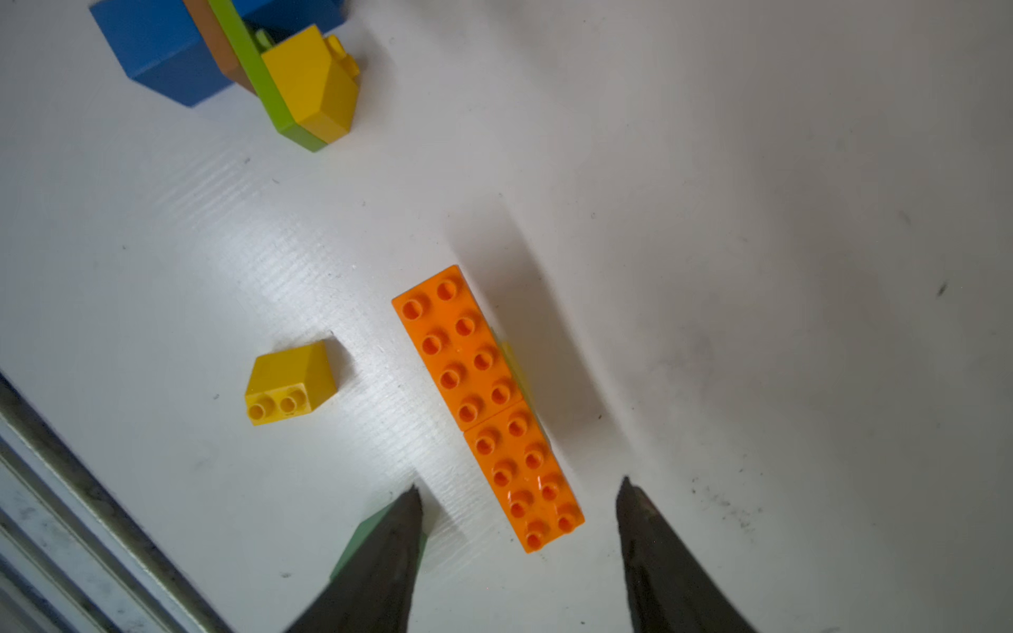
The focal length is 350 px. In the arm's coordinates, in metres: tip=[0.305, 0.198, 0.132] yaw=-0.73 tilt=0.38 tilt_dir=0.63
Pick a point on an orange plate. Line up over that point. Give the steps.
Orange plate: at (508, 442)
Going straight down, the gripper lands at: (501, 418)
Gap right in the image ~ 0.004 m
Gap up in the image ~ -0.010 m
Image right, in the arm's axes = (cos(yaw), sin(yaw)) = (cos(-0.73), sin(-0.73)) = (0.745, -0.667)
Image up, in the arm's axes = (-sin(yaw), cos(yaw)) = (0.667, 0.745)
Move = gap right * image right + gap up * image up = 0.004 * (0.745, -0.667) + (-0.010) * (0.667, 0.745) = (-0.004, -0.010) m
Goal = tip + move = (0.305, 0.198) + (-0.004, -0.010) = (0.301, 0.188) m
Distance to move = sqrt((-0.004)**2 + (-0.010)**2) = 0.011 m
Already lined up (within 0.02 m)? 0.011 < 0.02, so yes
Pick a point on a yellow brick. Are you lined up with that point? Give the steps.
Yellow brick: at (290, 387)
Going straight down, the gripper lands at: (501, 418)
Gap right in the image ~ -0.107 m
Gap up in the image ~ 0.005 m
Image right, in the arm's axes = (cos(yaw), sin(yaw)) = (cos(-0.73), sin(-0.73)) = (0.745, -0.667)
Image up, in the arm's axes = (-sin(yaw), cos(yaw)) = (0.667, 0.745)
Move = gap right * image right + gap up * image up = -0.107 * (0.745, -0.667) + 0.005 * (0.667, 0.745) = (-0.076, 0.075) m
Goal = tip + move = (0.305, 0.198) + (-0.076, 0.075) = (0.229, 0.273) m
Distance to move = sqrt((-0.076)**2 + 0.075**2) = 0.107 m
Lined up (within 0.02 m)? 0.107 >= 0.02, so no
